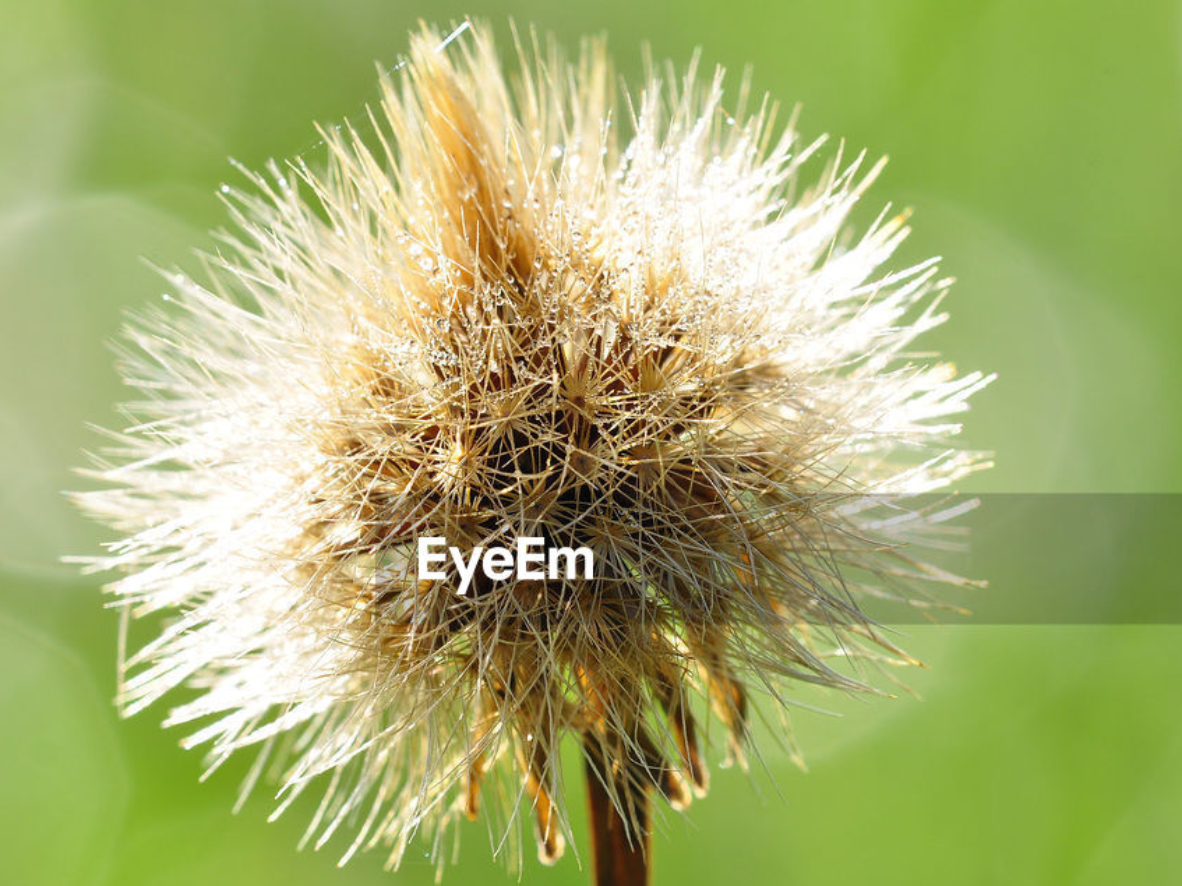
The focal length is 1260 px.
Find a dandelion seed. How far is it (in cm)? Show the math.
Position in the image: (507, 426)
Edges: (127, 691), (899, 219)
Span in the image = √((899 - 127)² + (691 - 219)²) = 905 px
Physical span ≈ 3.2 cm
Distance from the camera = focal length · physical span / span in the image = 1260 · 3.2 / 905 = 4.5 cm
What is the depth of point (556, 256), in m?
0.043
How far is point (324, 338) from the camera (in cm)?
4.6
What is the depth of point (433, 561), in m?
0.042
